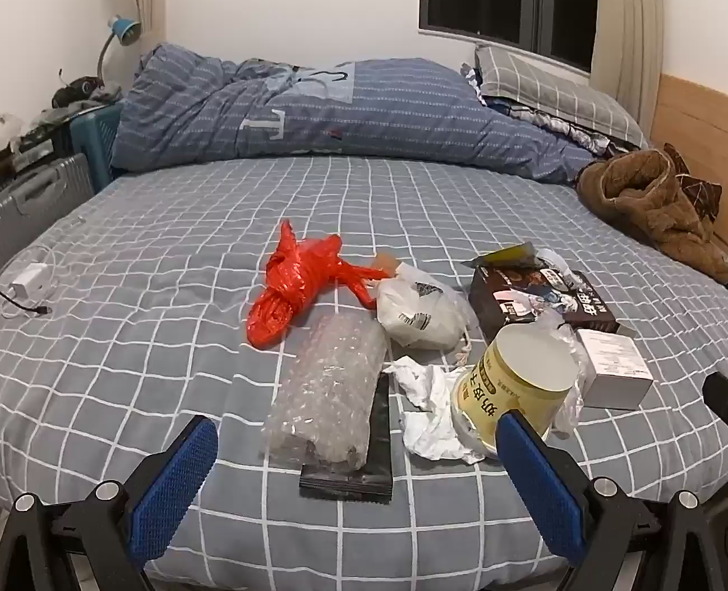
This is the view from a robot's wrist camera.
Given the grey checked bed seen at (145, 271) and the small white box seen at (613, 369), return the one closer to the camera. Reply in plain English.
The small white box is in front.
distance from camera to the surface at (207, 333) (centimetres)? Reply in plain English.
30.2 cm from the camera.
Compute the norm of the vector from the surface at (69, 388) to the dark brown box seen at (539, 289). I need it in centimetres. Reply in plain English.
Straight line: 47.5 cm.
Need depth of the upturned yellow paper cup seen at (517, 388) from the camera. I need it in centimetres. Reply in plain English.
I'd say 19.1 cm.
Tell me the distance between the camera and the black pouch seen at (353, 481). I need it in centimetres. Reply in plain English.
Looks like 19.9 cm.
